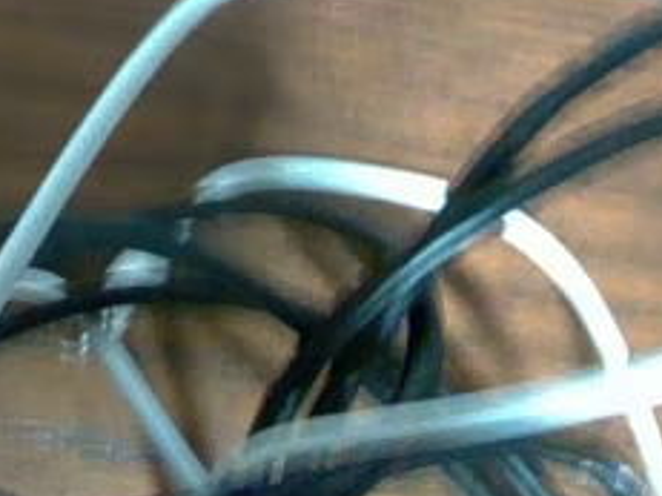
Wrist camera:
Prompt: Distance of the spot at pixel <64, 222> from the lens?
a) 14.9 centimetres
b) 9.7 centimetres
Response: a)

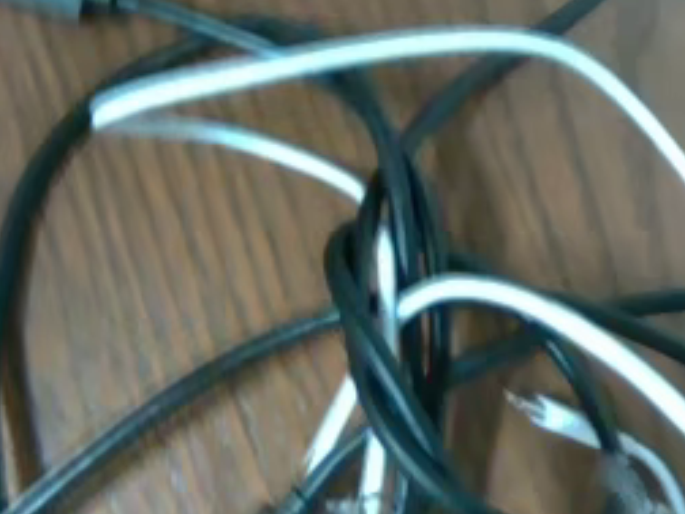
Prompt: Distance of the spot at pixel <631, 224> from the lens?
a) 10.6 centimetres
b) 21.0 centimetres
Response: b)

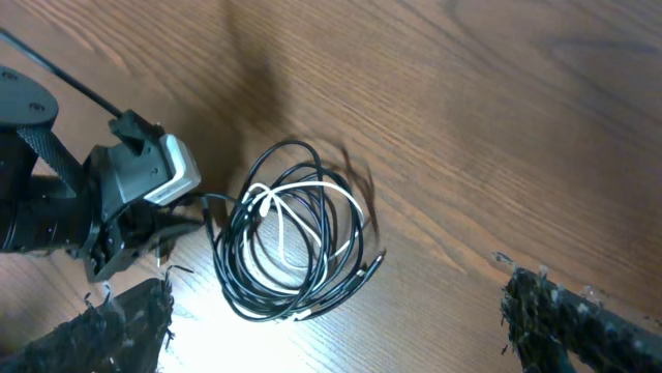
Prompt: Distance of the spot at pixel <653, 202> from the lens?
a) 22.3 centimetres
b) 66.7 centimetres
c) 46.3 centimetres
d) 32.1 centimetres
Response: d)

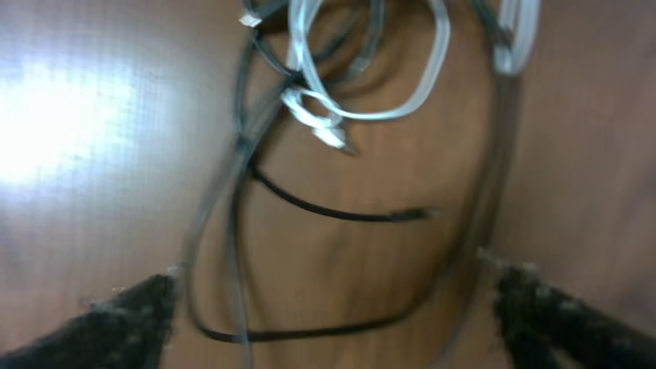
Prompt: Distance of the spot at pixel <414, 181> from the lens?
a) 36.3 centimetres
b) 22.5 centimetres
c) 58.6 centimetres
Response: b)

